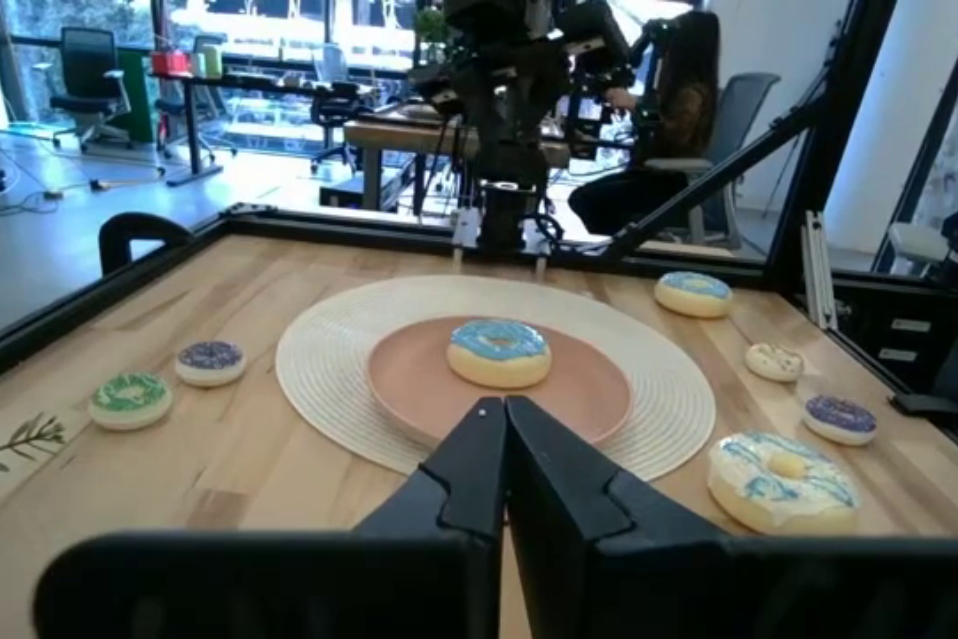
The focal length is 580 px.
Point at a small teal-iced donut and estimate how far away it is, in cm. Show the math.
Position in the image: (499, 357)
Opposite edges: (447, 354), (550, 354)
Size in the image = 550 - 447 = 103 px
Real size ≈ 8.0 cm
Depth = focal length × real size / size in the image = 580 × 8.0 / 103 = 45.0 cm
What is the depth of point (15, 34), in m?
4.10
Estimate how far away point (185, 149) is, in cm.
443.1
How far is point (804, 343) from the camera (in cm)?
60.2
